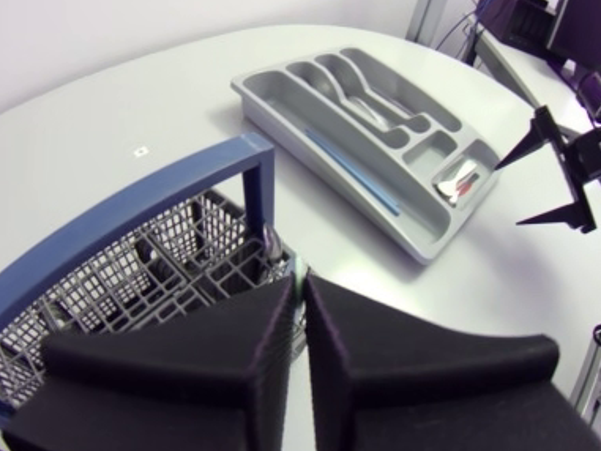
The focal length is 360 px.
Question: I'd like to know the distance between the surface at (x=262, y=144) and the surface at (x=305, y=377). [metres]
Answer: 0.224 m

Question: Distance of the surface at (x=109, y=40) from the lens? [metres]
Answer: 0.531 m

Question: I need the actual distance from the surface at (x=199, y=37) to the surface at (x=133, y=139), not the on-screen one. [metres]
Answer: 0.357 m

